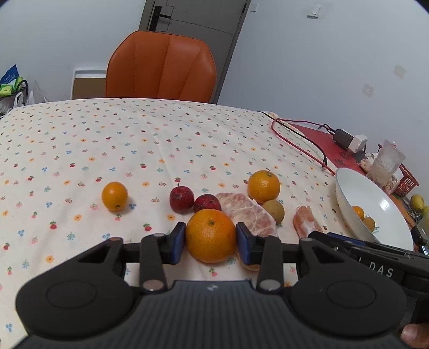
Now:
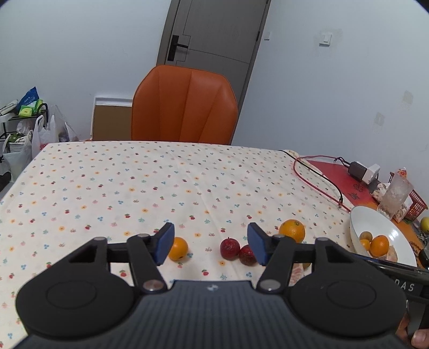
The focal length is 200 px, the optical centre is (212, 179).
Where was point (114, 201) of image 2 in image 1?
[62, 152]
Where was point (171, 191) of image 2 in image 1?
[125, 140]
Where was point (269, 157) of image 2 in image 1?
[244, 115]
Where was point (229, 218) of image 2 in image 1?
[187, 167]
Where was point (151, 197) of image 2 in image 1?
[102, 146]
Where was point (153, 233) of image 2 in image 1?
[94, 182]
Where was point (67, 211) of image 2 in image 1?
[15, 165]
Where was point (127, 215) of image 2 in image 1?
[72, 164]
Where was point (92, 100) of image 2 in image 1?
[72, 74]
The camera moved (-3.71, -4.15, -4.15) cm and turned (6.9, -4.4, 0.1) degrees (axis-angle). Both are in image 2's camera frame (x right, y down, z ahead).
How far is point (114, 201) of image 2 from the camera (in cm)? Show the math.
Match in image 1: (62, 152)
Lens distortion: too large to triangulate
Estimated depth ≈ 26.3 cm
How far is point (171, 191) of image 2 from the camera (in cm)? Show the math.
Match in image 1: (125, 140)
Lens distortion: too large to triangulate
Estimated depth ≈ 31.6 cm
